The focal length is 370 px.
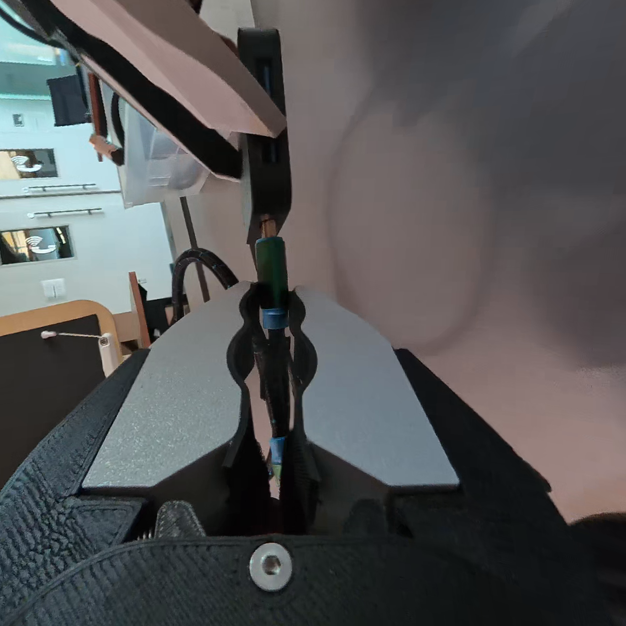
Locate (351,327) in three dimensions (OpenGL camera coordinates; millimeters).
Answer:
(10, -4, -103)

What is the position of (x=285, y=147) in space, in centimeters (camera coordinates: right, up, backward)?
(-1.0, 5.3, -11.7)

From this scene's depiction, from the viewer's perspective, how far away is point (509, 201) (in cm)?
14.1

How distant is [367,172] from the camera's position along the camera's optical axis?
0.202 meters

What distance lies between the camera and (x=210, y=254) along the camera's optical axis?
0.534ft

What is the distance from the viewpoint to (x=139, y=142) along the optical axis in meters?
0.321

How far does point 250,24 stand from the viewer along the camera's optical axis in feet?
0.921

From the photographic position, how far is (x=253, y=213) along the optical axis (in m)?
0.121

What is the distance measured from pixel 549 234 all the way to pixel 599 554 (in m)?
0.102

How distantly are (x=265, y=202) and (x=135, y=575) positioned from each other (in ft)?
0.335

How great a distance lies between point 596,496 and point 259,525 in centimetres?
11.4

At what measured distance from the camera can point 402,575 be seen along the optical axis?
50mm

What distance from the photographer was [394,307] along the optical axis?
0.204 m

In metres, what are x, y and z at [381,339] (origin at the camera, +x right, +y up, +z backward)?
(0.017, -0.007, -0.100)

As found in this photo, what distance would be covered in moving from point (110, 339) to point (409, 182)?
47.6cm

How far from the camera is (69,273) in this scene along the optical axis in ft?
13.992

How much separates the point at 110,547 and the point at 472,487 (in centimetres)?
5.9
